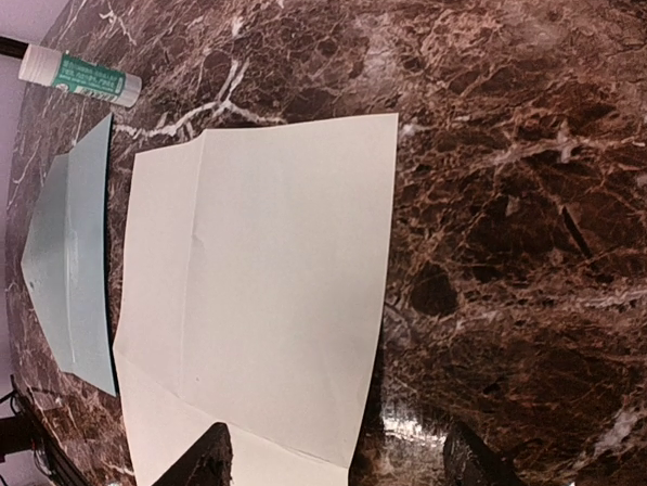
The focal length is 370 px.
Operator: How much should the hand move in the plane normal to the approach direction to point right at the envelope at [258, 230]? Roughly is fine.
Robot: left by 3 cm; up by 3 cm
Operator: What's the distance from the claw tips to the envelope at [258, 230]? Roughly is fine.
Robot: roughly 9 cm
